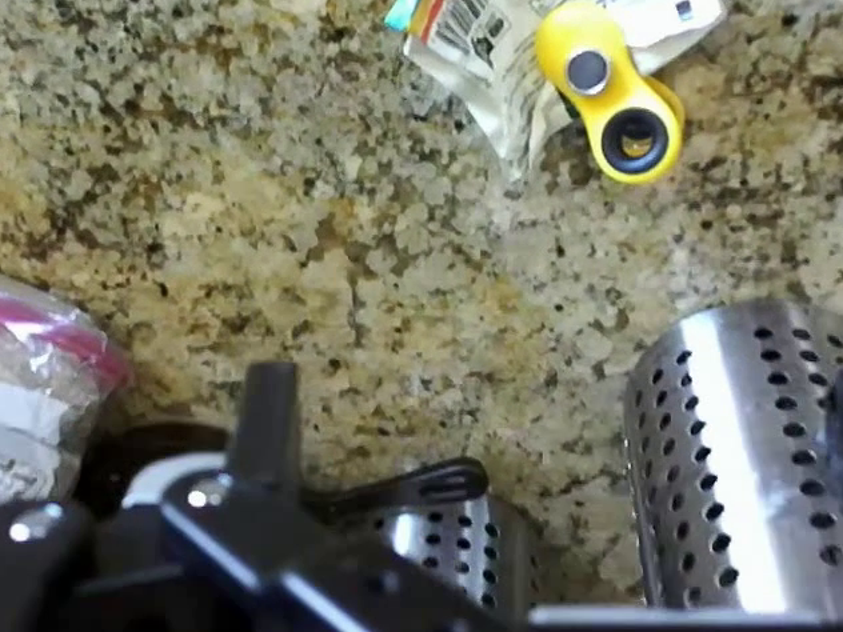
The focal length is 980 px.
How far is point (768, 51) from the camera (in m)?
0.374
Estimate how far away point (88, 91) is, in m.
0.419
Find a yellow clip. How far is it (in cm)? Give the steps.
Pixel: (630, 108)
Edges: (562, 6), (663, 173)
Apparent size = sqrt((663 - 562)**2 + (173 - 6)**2) = 195 px
True size ~ 7.4 cm
Distance from the camera = focal length * true size / apparent size = 980 * 7.4 / 195 = 37.2 cm
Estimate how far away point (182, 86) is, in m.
0.412
